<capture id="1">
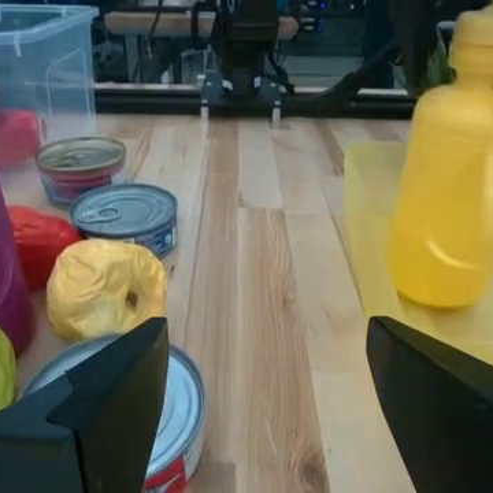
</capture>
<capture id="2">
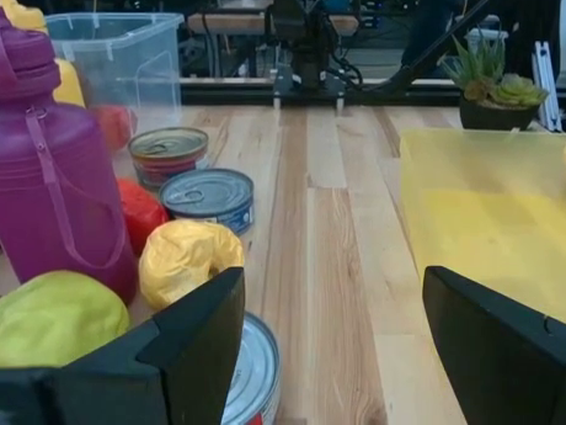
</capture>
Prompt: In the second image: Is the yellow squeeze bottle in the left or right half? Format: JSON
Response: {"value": "left"}

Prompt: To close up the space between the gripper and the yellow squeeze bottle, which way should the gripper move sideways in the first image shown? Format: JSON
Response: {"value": "right"}

